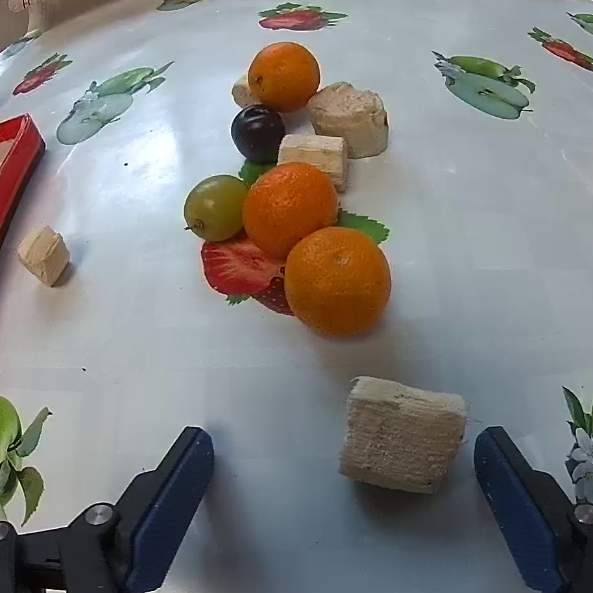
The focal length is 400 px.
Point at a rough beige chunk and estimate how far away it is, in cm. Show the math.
Pixel: (403, 433)
Edges: (347, 425), (458, 448)
Size in the image = sqrt((458 - 347)**2 + (448 - 425)**2) = 113 px
Physical size ~ 2.9 cm
Distance from the camera = focal length * physical size / size in the image = 400 * 2.9 / 113 = 10.3 cm
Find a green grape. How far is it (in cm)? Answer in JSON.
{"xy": [213, 205], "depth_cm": 13.9}
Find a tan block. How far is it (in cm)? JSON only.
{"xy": [324, 152], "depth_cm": 15.1}
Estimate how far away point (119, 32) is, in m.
0.285
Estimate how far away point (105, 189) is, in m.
0.171
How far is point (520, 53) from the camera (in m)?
0.263
